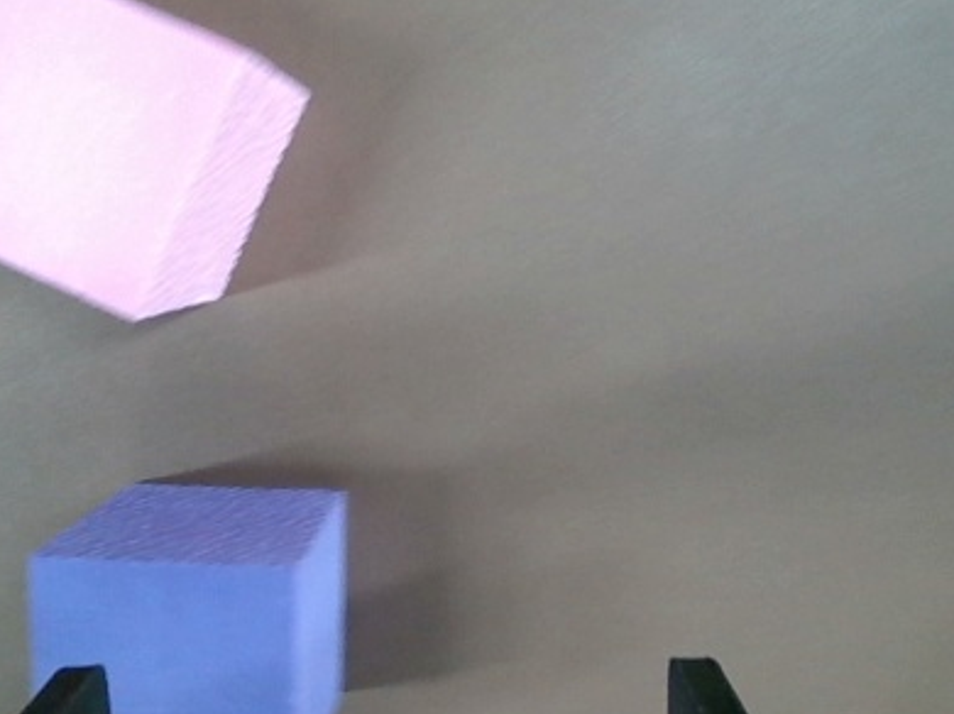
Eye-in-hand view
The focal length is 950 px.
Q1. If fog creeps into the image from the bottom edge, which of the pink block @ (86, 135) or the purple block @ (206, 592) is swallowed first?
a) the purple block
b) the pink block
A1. a

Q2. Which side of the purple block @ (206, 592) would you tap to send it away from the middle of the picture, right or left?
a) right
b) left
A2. a

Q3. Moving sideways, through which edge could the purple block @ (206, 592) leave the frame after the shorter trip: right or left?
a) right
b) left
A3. b

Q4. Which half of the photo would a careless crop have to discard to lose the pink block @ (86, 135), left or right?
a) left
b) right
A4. a

